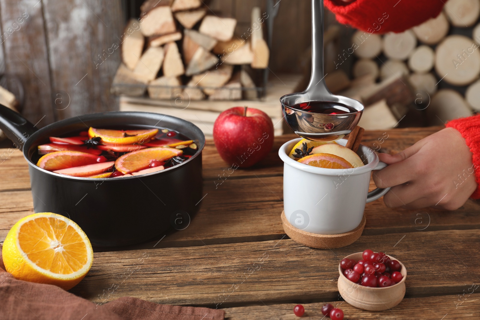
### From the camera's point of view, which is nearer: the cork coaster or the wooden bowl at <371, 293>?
wooden bowl

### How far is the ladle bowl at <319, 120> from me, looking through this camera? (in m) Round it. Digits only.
0.61

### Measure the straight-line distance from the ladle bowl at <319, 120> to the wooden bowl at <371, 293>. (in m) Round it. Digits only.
0.19

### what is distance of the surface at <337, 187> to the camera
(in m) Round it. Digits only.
0.60

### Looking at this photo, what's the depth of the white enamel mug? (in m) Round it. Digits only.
0.60

